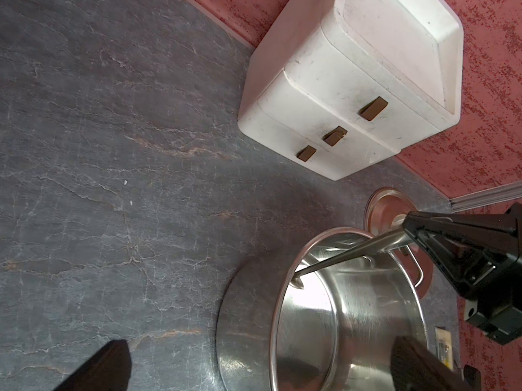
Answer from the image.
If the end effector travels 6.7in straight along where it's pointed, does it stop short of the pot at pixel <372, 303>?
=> yes
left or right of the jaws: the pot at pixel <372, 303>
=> right
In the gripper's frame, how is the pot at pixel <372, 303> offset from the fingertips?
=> right by 7.3in, then down by 10.6in, then forward by 10.6in
